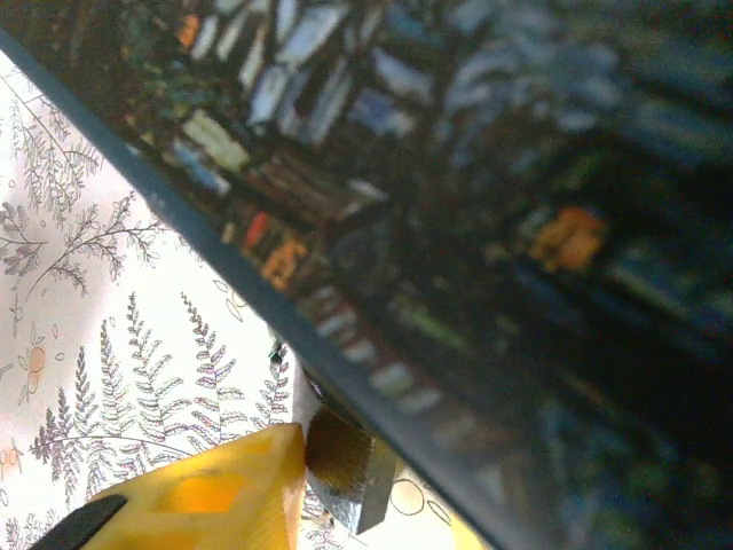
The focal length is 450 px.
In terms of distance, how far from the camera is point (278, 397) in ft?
0.40

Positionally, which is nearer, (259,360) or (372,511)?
(372,511)

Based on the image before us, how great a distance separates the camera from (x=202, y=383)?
0.457 ft

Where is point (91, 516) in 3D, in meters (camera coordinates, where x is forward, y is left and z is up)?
(0.061, 0.039, -0.033)

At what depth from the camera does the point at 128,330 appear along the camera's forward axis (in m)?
0.16

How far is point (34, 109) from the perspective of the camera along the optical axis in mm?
229

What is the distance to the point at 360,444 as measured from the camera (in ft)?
0.27

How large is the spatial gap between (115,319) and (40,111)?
0.444 ft

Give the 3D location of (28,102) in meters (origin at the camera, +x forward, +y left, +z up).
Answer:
(0.234, 0.181, 0.091)

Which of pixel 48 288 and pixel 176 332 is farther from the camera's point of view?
pixel 48 288

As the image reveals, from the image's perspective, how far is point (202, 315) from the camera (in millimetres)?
143

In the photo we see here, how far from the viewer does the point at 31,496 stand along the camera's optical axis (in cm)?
18.2

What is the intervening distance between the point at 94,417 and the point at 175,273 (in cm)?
6.7

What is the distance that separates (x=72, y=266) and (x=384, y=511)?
169 millimetres

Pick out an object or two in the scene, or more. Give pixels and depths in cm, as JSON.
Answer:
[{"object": "padlock", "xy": [335, 452], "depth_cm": 8.6}]

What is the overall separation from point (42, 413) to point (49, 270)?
62 mm

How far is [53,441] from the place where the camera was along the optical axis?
179mm

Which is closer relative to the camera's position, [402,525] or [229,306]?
[402,525]
